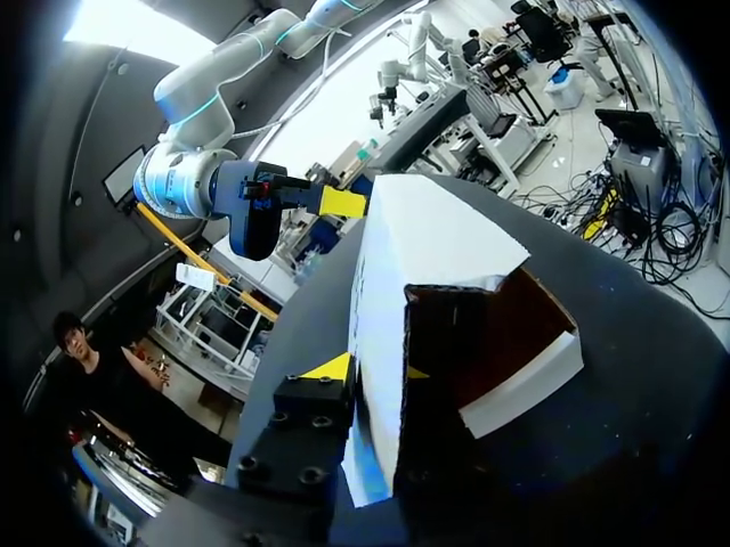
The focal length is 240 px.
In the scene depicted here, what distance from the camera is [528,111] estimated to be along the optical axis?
132.3 cm

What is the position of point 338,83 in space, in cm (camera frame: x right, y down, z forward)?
(-56.3, -360.8, 369.1)

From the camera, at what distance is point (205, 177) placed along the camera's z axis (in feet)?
0.738

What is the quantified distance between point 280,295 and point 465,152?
140.54 inches

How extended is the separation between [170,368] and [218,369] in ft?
3.152

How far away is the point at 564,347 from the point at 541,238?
0.298 ft

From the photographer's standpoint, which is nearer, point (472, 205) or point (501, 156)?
point (472, 205)

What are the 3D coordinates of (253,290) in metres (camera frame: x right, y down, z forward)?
(-1.968, 0.390, 3.862)

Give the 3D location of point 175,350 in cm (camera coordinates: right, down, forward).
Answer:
(-259.0, 112.0, 234.4)

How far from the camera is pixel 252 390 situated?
0.503 metres

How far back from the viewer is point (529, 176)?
4.314 feet

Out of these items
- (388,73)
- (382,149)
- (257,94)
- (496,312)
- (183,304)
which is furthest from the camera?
(257,94)

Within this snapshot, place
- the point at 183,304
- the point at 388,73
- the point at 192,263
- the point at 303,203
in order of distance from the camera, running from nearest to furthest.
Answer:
the point at 303,203 → the point at 388,73 → the point at 183,304 → the point at 192,263

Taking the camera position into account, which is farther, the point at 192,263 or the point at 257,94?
the point at 257,94

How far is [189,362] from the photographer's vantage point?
2404mm

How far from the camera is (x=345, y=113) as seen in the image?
3.978 meters

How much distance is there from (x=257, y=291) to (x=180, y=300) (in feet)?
4.867

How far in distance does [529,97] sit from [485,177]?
914mm

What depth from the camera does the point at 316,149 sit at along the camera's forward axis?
4.301 meters

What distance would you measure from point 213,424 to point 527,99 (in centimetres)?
644.3

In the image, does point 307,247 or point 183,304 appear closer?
point 183,304

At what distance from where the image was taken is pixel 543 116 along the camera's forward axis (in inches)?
53.01

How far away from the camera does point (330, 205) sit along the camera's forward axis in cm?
19.7
